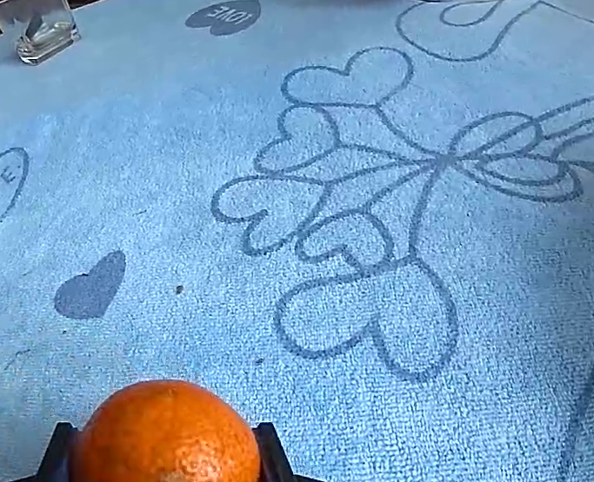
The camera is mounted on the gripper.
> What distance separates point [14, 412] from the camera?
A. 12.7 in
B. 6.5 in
B
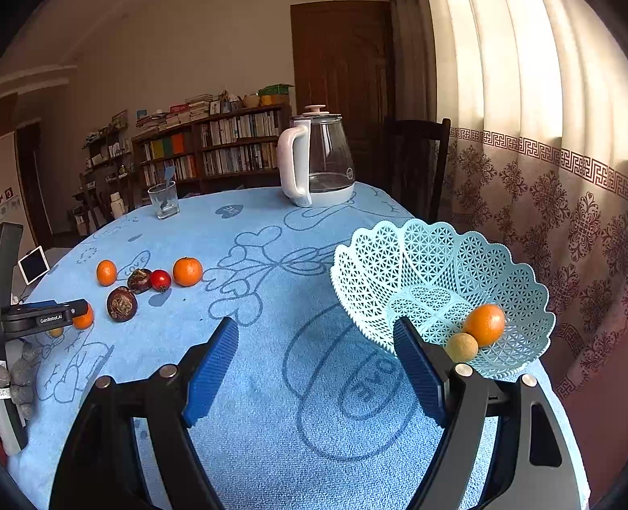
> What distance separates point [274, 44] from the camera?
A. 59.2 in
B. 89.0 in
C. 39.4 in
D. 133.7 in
A
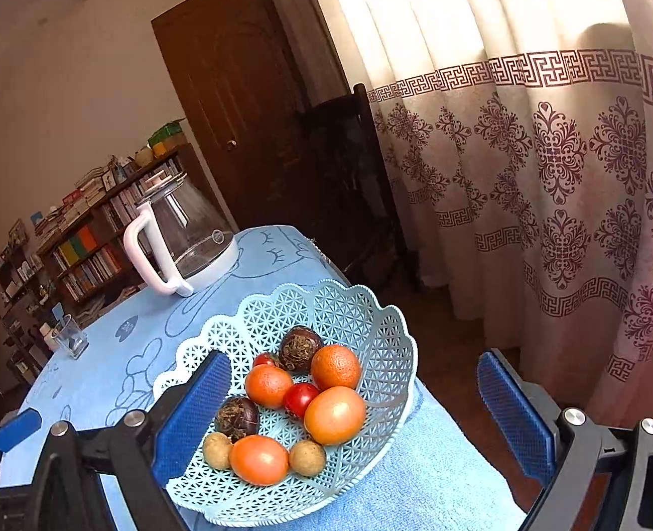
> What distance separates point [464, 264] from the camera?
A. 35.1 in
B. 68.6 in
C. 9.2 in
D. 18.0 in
A
